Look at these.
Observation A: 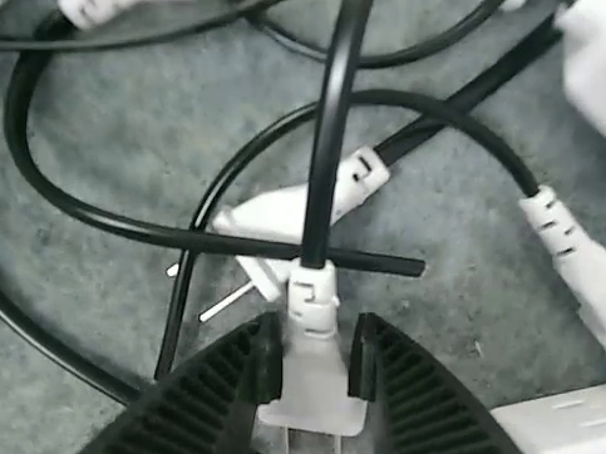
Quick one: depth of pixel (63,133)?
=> 12.5cm
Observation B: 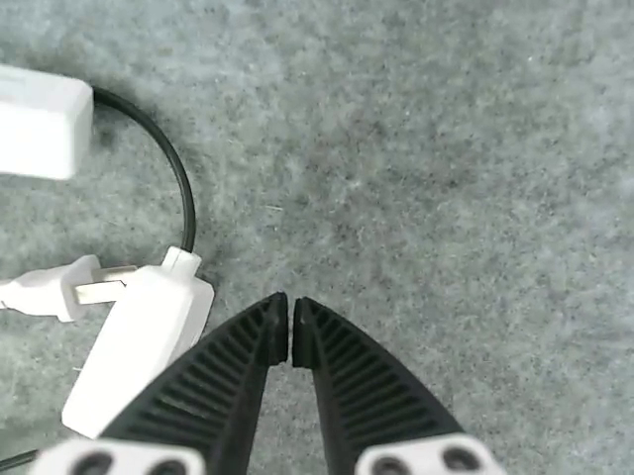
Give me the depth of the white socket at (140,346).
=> 12.8cm
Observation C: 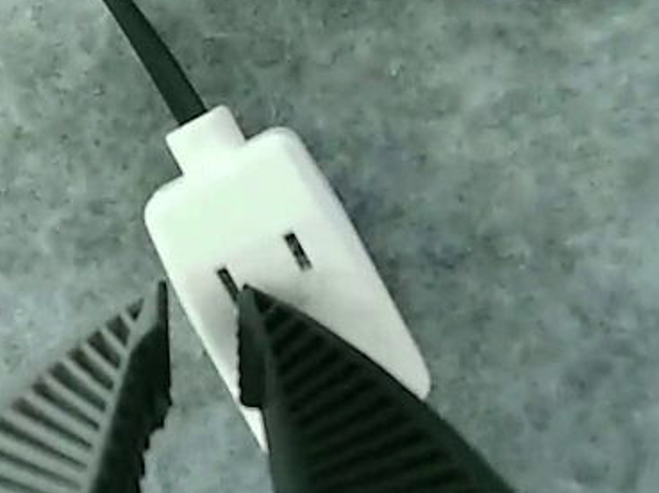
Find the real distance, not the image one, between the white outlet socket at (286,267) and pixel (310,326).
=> 1.7cm
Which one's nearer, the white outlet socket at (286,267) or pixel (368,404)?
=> pixel (368,404)
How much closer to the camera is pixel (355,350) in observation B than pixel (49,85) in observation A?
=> 2.1cm
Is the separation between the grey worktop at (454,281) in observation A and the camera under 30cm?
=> yes
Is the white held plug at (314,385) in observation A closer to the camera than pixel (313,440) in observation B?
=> yes
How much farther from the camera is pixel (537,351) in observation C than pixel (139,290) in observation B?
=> 2.2cm
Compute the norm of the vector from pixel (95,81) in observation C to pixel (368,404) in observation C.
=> 7.1cm
